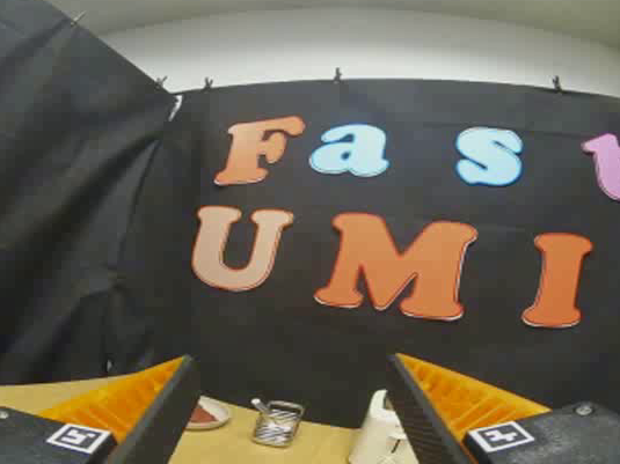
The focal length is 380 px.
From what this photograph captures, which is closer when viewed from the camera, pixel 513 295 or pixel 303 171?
pixel 513 295

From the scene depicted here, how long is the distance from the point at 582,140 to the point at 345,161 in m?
0.757

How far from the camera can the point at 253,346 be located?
1067 millimetres

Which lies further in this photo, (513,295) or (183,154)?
(183,154)

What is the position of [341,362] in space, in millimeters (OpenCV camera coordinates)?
(88, 402, 962)

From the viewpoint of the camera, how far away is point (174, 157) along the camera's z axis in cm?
137.8

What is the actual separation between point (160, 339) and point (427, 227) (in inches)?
37.91

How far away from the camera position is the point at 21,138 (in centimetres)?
85.5

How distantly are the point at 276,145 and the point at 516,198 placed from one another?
0.784 m

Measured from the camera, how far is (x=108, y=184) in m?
1.233

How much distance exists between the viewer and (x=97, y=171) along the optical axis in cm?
115.2

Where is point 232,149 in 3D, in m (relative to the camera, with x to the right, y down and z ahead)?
(-0.275, -0.339, 1.311)

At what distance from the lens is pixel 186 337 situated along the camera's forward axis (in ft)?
3.814

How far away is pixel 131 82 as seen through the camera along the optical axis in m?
1.242

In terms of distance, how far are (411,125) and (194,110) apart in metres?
0.886

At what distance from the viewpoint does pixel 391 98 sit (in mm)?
1159

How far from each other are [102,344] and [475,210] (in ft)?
4.320

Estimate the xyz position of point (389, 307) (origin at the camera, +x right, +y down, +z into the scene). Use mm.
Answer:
(211, 226, 965)

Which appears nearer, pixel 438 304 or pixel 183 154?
pixel 438 304

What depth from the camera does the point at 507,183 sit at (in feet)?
3.105

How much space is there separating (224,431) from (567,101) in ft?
4.750
